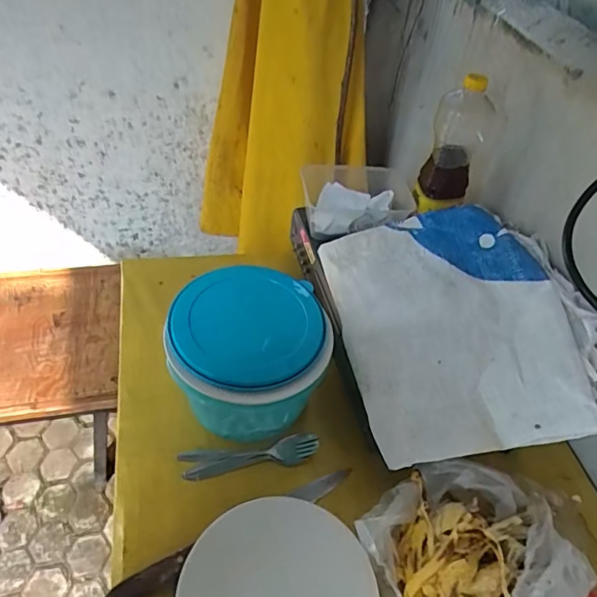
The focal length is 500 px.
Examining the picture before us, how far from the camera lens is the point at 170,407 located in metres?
0.67

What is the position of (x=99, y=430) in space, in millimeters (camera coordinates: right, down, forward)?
(-557, 369, 1409)

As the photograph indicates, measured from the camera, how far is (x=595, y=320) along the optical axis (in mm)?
601

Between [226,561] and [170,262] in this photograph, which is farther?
[170,262]

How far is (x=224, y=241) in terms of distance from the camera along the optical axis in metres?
1.31

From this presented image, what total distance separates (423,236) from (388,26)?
1.752ft

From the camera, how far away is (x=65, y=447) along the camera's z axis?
139.1cm

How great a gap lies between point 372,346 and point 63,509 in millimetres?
1076

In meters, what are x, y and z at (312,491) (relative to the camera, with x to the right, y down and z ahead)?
(0.017, 0.238, 0.622)

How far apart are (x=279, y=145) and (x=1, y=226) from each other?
0.68 m

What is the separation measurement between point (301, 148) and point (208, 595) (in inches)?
32.92

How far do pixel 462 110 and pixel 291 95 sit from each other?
1.247 ft

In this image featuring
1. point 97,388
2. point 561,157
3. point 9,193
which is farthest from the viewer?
point 9,193

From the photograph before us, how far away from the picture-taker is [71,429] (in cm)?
141.7

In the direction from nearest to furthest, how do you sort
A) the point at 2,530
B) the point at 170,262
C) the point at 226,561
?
the point at 226,561, the point at 170,262, the point at 2,530

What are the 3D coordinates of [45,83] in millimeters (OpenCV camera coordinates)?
(-473, -402, 944)

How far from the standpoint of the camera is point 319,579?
520 mm

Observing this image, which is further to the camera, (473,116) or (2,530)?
(2,530)

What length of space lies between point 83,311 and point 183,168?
15.21 inches

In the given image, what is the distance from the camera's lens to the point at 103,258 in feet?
4.28

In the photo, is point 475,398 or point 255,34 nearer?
point 475,398

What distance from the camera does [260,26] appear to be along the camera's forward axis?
2.786 ft

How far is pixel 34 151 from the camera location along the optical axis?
3.462 feet
